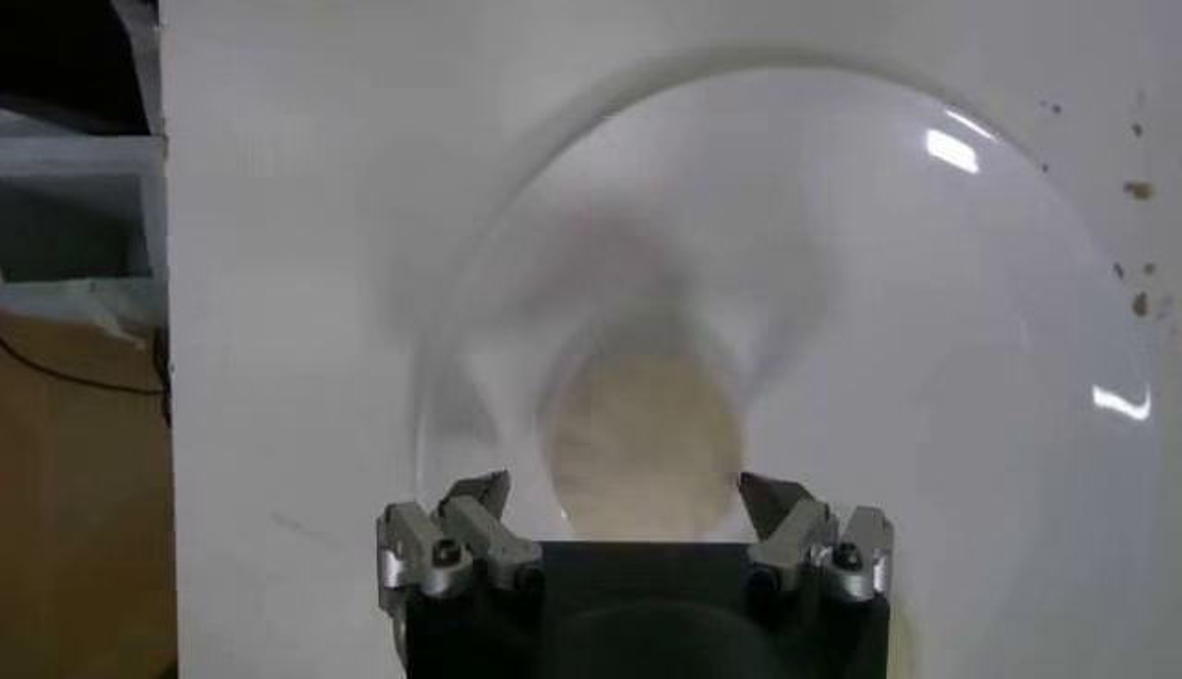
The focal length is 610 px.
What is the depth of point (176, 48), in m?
0.250
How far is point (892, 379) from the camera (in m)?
0.277
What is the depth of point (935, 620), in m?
0.280
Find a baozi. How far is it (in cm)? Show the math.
Location: (643, 443)
Endpoints: (547, 445), (741, 445)
Apparent size = 741 - 547 = 194 px
True size ≈ 8.5 cm
Depth = focal length × true size / apparent size = 610 × 8.5 / 194 = 26.7 cm
